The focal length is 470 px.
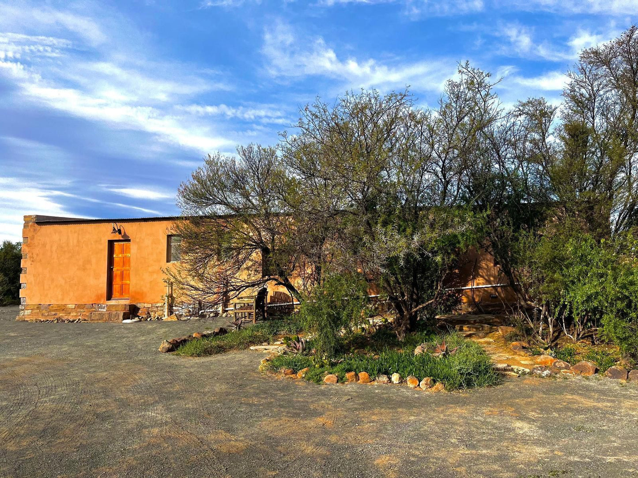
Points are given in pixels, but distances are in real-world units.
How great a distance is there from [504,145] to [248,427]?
8261 millimetres

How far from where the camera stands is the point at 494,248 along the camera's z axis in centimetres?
1026

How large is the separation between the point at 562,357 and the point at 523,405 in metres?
2.83

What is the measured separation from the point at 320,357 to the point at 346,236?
2.29 meters

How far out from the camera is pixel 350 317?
340 inches

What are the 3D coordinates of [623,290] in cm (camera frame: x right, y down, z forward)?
(481, 81, 746)

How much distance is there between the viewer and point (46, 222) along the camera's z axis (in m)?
17.7

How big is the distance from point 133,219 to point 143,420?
39.3ft

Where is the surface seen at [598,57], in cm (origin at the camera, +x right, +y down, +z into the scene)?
(630, -411, 1067)

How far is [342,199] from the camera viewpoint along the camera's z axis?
8953 millimetres

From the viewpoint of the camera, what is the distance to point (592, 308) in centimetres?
868

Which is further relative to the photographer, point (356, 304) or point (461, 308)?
point (461, 308)

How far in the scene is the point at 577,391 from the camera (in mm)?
6762

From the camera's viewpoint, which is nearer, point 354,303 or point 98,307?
point 354,303

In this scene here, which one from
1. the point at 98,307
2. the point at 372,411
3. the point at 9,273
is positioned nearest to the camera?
the point at 372,411

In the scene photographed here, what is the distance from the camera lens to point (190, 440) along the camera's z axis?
5051 millimetres

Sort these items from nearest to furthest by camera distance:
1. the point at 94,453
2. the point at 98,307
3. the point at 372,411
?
the point at 94,453
the point at 372,411
the point at 98,307

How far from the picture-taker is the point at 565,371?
7703mm

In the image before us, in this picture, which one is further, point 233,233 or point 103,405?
point 233,233

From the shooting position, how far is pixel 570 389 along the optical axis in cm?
688

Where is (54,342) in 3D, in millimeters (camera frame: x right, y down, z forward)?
(-6995, 2738, 12492)

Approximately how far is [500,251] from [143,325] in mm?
10732

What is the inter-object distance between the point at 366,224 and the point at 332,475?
17.7 feet
